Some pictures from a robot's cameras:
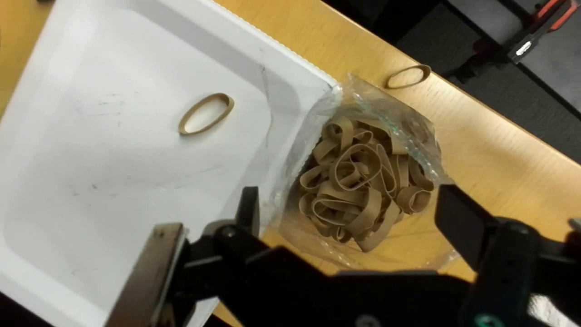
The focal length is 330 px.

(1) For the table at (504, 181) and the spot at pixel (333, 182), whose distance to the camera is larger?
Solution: The table at (504, 181), it's more distant.
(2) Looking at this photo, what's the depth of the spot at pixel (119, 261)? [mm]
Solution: Maybe 332 millimeters.
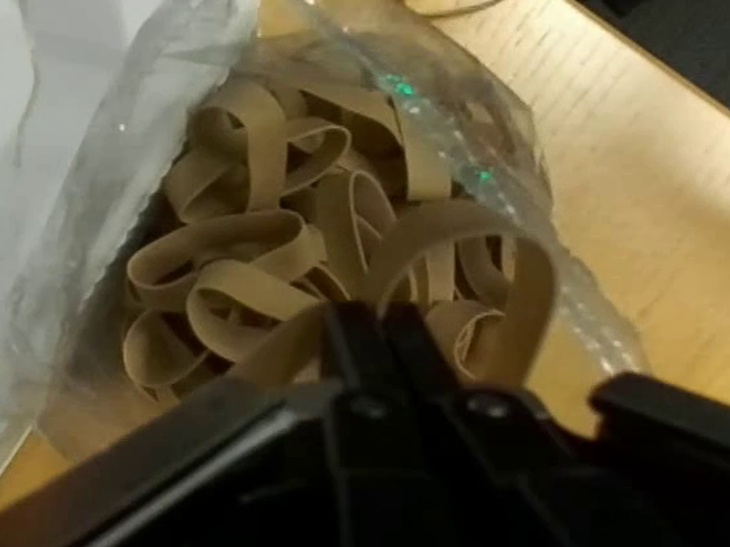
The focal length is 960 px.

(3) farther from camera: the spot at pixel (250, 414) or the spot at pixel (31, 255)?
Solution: The spot at pixel (31, 255), I'd say.
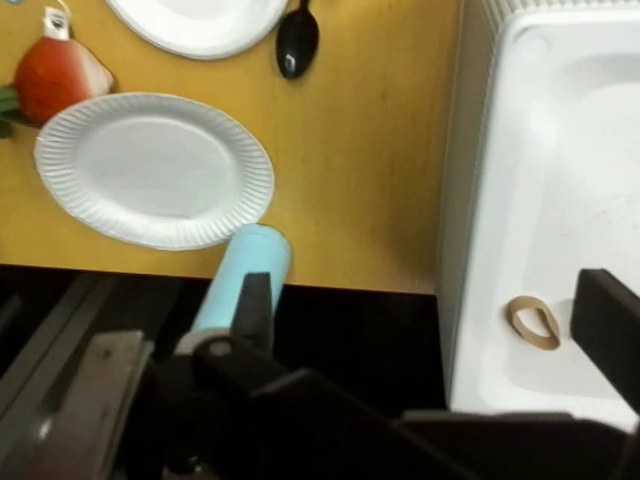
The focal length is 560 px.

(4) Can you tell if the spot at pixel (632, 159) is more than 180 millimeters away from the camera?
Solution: yes
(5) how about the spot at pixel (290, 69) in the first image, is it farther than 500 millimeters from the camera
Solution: no
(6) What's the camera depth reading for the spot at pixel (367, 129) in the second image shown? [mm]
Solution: Roughly 288 millimeters.
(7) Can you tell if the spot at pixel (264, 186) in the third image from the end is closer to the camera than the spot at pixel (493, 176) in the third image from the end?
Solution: yes
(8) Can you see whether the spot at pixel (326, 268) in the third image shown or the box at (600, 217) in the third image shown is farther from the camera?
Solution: The farther one is the spot at pixel (326, 268) in the third image shown.
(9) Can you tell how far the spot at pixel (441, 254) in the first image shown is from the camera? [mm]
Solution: I'd estimate 311 millimeters.
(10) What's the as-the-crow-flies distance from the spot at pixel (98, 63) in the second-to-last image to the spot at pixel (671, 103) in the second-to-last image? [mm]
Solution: It comes to 291 millimeters.
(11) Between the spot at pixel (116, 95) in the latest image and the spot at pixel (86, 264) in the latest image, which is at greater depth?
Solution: It would be the spot at pixel (86, 264) in the latest image.
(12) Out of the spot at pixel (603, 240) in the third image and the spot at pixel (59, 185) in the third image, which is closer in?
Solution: The spot at pixel (603, 240) in the third image is nearer.
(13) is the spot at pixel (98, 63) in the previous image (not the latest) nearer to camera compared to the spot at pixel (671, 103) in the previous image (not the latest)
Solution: yes
